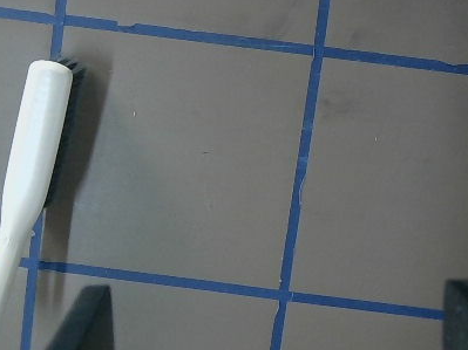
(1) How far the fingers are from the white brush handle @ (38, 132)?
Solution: 35.2 centimetres
